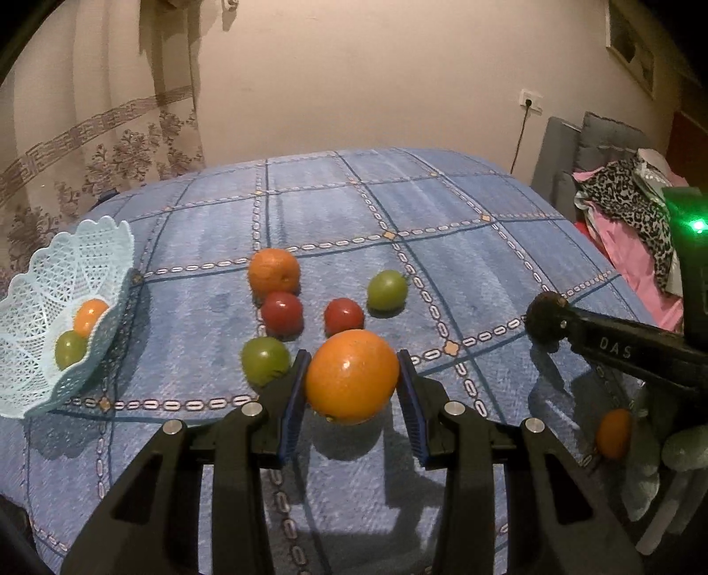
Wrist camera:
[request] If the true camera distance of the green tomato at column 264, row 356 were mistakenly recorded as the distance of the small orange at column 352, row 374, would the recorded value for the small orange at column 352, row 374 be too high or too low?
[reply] Too high
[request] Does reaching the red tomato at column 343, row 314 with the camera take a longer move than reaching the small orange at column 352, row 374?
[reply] Yes
